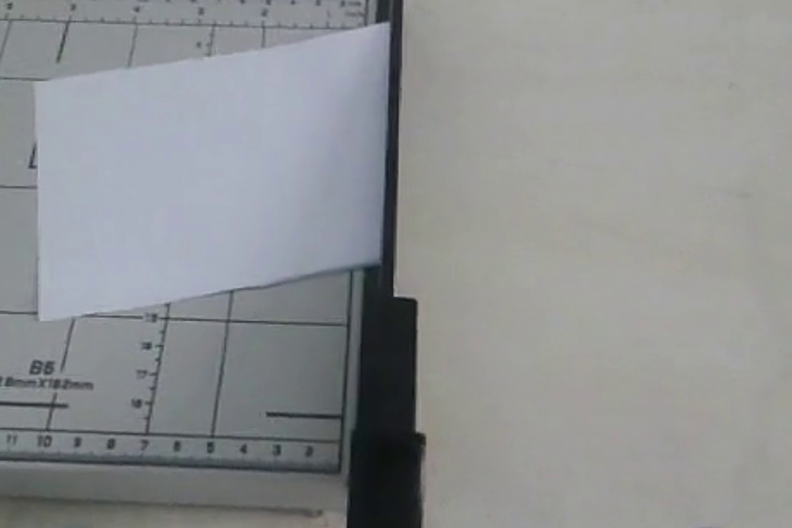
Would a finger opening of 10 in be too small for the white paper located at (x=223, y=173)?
no
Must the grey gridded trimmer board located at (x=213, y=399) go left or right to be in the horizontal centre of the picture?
right
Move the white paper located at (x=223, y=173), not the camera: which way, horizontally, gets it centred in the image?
right
